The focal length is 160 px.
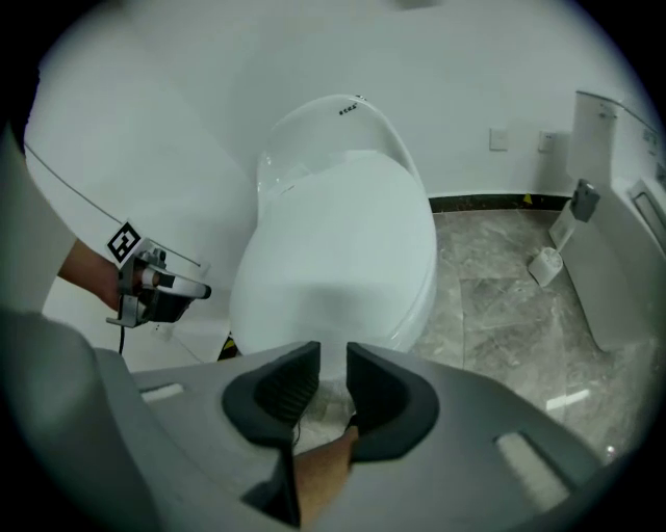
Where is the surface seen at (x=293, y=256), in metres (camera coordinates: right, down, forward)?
(-0.059, -0.013, 0.236)

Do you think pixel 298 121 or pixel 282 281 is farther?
pixel 298 121

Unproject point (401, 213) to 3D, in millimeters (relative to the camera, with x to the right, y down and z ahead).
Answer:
(89, -68, 192)

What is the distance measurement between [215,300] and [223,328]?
16.0 cm

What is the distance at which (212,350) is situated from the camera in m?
0.647

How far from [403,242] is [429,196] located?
705 millimetres

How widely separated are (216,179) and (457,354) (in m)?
1.311

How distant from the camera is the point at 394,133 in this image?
27.4 centimetres

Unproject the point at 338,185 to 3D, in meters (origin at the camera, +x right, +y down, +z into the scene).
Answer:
(0.011, -0.154, 0.285)

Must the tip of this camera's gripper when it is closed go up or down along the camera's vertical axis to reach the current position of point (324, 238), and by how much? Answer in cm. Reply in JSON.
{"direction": "up", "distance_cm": 9.2}

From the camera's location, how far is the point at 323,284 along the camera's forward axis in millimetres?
190

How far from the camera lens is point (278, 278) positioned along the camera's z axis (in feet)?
0.744

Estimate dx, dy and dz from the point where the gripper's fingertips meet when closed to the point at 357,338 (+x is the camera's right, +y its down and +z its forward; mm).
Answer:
(31, 19, 38)

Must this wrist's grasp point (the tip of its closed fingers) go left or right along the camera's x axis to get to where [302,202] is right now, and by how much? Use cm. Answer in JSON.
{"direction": "left", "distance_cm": 5.6}

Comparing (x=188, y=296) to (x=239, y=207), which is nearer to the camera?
(x=188, y=296)

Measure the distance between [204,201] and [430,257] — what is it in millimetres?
975

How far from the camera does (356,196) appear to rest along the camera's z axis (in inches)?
9.68

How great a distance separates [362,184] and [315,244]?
0.141 m

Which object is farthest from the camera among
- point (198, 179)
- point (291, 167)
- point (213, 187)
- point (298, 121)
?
point (213, 187)

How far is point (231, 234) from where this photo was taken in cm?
80.0

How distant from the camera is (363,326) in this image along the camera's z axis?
14.7 cm

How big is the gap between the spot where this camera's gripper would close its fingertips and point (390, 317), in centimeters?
7.1

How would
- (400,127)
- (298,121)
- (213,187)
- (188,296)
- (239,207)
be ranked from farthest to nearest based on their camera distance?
1. (239,207)
2. (213,187)
3. (400,127)
4. (298,121)
5. (188,296)

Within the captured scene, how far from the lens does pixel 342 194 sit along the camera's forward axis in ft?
0.863

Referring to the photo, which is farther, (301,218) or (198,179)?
(198,179)

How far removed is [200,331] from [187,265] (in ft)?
1.093

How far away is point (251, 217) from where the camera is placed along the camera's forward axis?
0.909m
